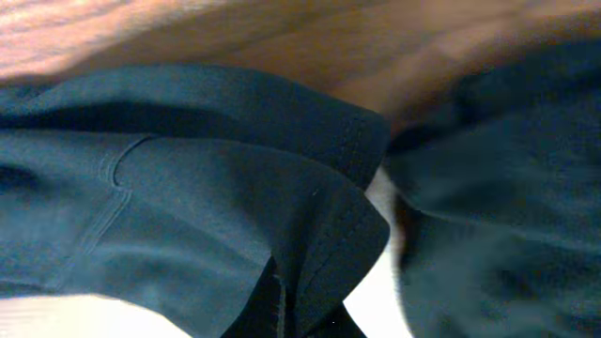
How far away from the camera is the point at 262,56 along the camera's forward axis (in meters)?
0.122

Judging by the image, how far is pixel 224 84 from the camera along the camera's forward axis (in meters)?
0.123

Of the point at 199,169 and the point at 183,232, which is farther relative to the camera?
the point at 183,232

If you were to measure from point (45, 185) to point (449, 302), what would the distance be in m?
0.206

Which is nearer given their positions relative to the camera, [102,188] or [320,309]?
[320,309]

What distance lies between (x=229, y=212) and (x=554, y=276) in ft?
0.422

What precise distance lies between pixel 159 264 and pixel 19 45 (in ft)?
0.385

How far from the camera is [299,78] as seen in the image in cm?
12.4

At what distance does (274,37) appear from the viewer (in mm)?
118

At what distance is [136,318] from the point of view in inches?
7.45

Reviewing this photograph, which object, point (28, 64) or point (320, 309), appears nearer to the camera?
point (320, 309)

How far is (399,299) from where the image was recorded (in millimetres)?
162

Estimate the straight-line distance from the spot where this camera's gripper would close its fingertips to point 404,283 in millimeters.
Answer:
78

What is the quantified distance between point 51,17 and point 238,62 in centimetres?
7.8

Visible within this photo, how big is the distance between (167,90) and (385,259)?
0.427 ft

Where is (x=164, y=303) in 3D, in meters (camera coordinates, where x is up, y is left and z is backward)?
(-0.076, 0.075, -0.170)

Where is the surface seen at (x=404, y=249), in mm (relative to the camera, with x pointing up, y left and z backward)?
(-41, -53, -152)

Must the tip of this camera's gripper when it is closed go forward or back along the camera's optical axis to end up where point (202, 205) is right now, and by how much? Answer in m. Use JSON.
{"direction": "forward", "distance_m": 0.032}

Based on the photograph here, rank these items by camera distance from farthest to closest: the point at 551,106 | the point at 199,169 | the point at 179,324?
the point at 179,324 → the point at 199,169 → the point at 551,106

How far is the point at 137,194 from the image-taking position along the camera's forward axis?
14.2 centimetres

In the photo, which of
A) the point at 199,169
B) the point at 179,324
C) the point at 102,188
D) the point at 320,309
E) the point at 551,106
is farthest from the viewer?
the point at 179,324

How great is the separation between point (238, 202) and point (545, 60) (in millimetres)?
122

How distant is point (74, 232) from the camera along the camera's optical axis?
0.162 metres

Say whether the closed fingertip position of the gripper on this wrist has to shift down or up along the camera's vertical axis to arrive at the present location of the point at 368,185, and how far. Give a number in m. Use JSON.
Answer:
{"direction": "up", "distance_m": 0.027}

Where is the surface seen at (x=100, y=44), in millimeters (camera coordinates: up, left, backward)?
(51, 82, -125)

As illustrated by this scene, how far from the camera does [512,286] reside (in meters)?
0.125

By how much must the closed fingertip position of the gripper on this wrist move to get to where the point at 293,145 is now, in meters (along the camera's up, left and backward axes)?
(0.044, 0.002, -0.033)
